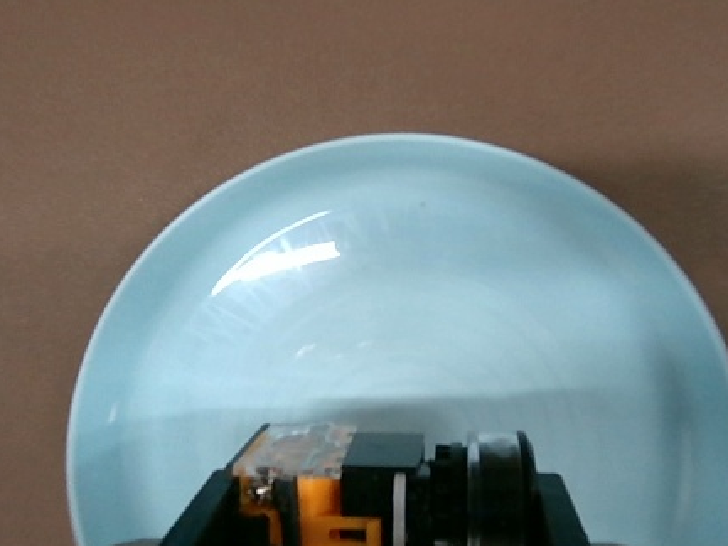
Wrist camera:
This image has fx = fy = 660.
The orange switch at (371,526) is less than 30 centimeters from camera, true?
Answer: yes
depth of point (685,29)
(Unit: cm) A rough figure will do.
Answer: ~18 centimeters
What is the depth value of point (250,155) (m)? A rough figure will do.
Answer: ~0.20 meters
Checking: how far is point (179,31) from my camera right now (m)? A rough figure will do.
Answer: ~0.20 meters
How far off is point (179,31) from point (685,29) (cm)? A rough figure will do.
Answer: ~15 centimeters
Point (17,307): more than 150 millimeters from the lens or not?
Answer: yes
